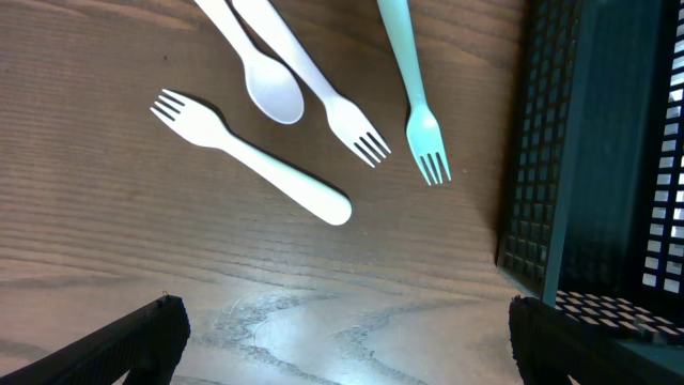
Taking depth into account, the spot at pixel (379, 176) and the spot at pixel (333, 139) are 4 cm apart.
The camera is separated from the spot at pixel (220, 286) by 25 cm.
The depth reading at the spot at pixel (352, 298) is 26 cm.
